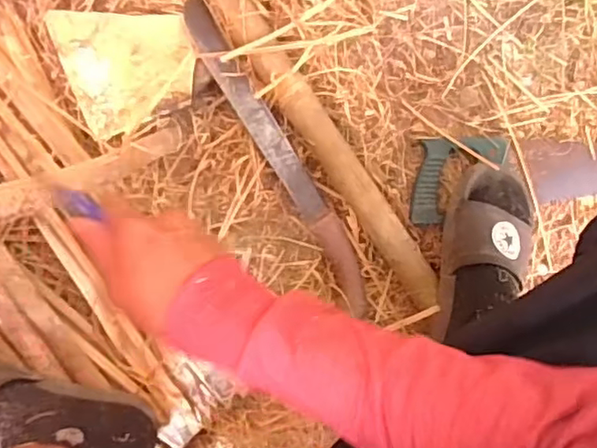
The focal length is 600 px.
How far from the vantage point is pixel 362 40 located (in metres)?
0.703

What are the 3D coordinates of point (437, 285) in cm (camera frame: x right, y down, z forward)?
(15.8, 6.9, 66.5)

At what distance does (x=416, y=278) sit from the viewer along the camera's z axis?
671 mm

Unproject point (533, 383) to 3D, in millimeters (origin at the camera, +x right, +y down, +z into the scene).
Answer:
(135, 92, 332)

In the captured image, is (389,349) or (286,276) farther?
(286,276)

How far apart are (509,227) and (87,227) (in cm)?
41.8

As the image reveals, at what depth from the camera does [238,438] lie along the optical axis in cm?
64.6

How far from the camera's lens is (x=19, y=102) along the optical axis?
27.82 inches

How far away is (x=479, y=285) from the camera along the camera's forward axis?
61.4 centimetres

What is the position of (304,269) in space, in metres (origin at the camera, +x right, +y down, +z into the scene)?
(0.011, 0.052, 0.710)

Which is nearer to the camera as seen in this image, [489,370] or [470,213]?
[489,370]

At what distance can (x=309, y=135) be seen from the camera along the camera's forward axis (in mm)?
676

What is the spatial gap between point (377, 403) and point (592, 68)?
0.542 meters

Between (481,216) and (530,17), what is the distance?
0.262m

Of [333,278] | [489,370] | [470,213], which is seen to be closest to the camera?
[489,370]

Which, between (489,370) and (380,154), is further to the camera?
(380,154)

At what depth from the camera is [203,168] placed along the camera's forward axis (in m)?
0.714

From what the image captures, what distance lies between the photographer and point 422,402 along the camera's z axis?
1.105ft

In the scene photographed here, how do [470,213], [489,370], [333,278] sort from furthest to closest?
1. [333,278]
2. [470,213]
3. [489,370]

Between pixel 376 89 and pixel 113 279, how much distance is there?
16.19 inches

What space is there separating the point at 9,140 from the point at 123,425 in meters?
0.328

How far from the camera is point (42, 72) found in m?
0.724

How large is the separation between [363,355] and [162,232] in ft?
0.503
